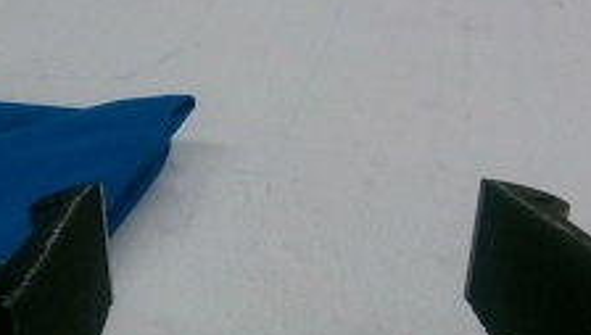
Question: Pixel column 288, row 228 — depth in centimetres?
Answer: 19.1 cm

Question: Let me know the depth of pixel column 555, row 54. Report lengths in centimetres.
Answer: 25.3 cm

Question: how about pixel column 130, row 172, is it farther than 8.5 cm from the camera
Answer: Yes

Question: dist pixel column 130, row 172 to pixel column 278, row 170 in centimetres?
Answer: 5.4 cm

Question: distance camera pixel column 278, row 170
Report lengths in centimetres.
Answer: 21.3 cm

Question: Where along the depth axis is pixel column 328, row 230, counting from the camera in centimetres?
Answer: 18.9 cm

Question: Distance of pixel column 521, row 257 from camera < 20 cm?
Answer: Yes

